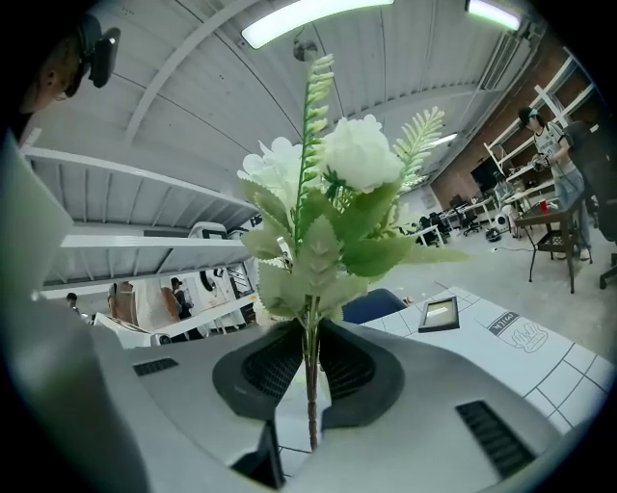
1. Camera-to-spot at pixel (312, 324) range? In metres, please. Roughly is fine. Number only.
0.1
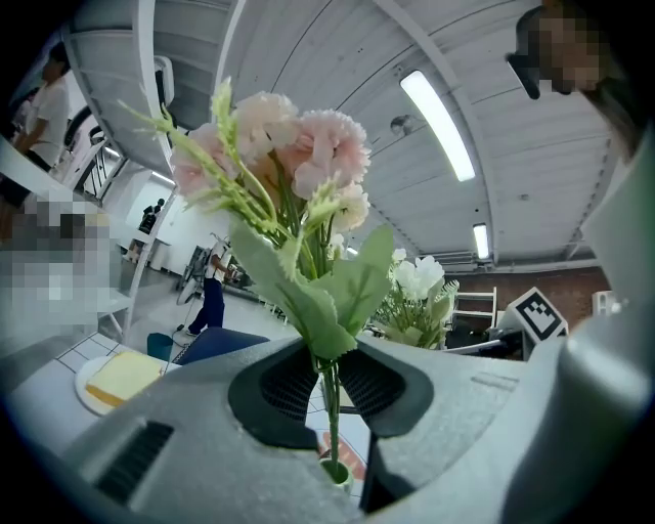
2. Camera-to-spot at pixel (455, 272) range? In metres, please. Roughly is fine. Number only.
3.5
